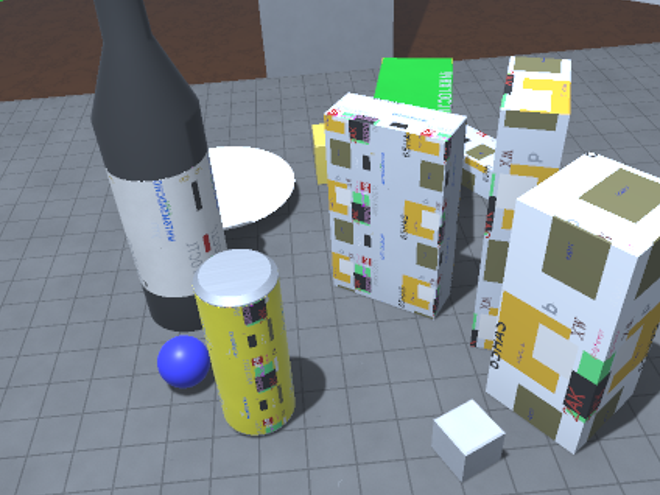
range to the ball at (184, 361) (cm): 47.9
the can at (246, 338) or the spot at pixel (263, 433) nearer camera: can at (246, 338)
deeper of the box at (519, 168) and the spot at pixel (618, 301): box at (519, 168)
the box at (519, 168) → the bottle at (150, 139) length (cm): 24.0
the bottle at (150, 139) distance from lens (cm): 43.8
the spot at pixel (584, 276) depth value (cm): 36.8
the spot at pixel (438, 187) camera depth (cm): 46.9
